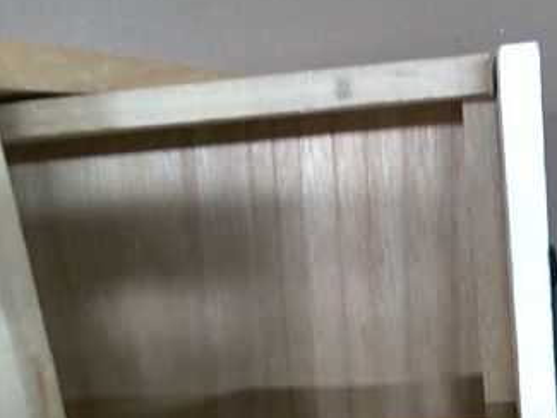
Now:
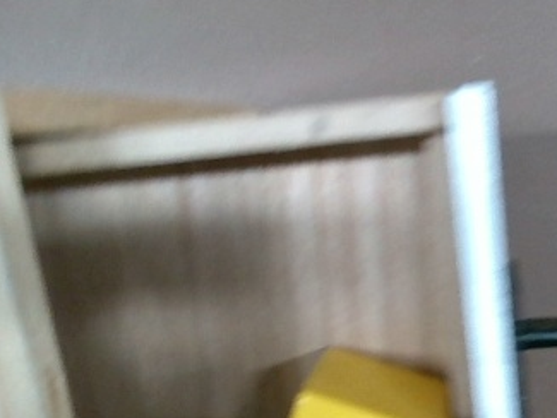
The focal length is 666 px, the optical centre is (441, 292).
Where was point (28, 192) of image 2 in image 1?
[12, 159]
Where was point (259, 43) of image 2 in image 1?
[270, 8]
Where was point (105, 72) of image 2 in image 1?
[105, 38]
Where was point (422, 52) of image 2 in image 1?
[446, 20]
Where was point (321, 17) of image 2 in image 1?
out of view
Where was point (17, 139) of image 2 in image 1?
out of view
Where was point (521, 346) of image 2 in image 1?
out of view
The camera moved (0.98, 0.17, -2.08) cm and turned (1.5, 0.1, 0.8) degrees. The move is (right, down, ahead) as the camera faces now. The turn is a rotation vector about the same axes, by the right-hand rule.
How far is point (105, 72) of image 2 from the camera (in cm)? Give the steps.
Match in image 1: (105, 38)
Lens distortion: small
With the camera's turn undone = (105, 38) rotated by (-1.5, -0.1, -0.8) degrees = (103, 62)
Disparity in y = 62 - 72 = -10 px
Pixels from centre = 62 - 292 = -230 px
Depth = (focal length · move down - pixels from centre · move ahead) / disparity = (666 · 0.17 - (-230) · (-2.08)) / (-10) = (113.22 - 478.4) / (-10) = -365.18 / (-10) = 36.5 cm
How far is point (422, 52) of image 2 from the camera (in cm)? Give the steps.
Match in image 1: (446, 20)
Lens distortion: small
With the camera's turn undone = (446, 20) rotated by (-1.5, -0.1, -0.8) degrees = (441, 40)
Disparity in x = 441 - 422 = 19 px
Pixels from centre = 441 - 441 = 0 px
Depth = (focal length · move right - pixels from centre · move ahead) / disparity = (666 · 0.98 - 0 · (-2.08)) / 19 = (652.68 - 0) / 19 = 652.68 / 19 = 34.4 cm
